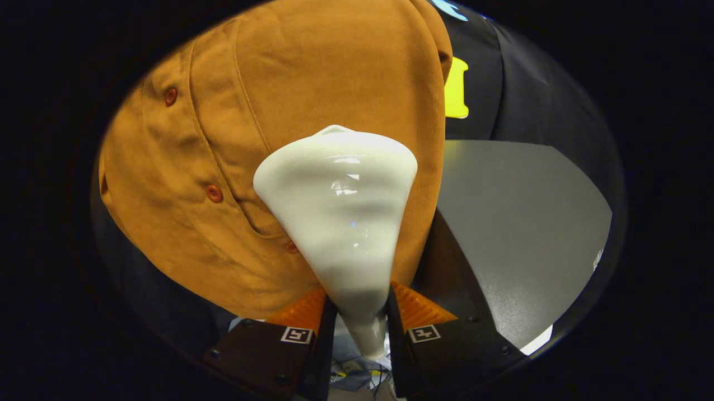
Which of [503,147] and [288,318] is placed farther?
[503,147]

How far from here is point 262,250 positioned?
14.2 cm

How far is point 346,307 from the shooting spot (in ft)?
0.329

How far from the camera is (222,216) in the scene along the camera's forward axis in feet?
0.385

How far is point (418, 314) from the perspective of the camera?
7.9 centimetres

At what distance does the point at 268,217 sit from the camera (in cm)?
13.0

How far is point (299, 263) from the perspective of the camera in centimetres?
15.9

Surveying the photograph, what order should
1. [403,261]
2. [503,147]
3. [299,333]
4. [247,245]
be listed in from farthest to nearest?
1. [503,147]
2. [403,261]
3. [247,245]
4. [299,333]

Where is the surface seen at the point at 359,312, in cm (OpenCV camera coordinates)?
(0.1, 8.4, 9.9)

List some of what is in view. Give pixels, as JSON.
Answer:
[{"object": "shirt", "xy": [234, 138]}, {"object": "steamer", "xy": [340, 222]}]

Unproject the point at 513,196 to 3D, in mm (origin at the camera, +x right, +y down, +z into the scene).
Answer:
(176, -8, 151)

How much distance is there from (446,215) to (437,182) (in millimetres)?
40

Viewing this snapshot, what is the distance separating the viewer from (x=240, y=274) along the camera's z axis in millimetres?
159

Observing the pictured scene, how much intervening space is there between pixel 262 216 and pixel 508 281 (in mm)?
205

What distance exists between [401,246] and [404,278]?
0.061 m

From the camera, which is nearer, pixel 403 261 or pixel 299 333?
pixel 299 333

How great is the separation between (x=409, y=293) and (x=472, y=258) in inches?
2.36

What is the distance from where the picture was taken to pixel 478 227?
136 mm
